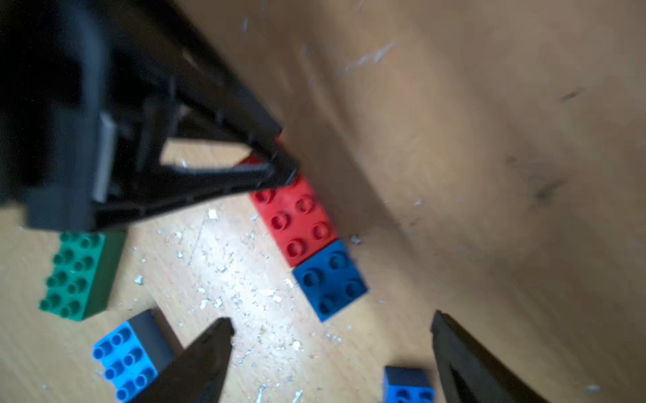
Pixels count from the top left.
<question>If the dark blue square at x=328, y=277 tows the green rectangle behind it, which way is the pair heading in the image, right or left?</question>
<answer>right</answer>
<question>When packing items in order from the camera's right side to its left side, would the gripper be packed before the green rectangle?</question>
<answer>yes</answer>
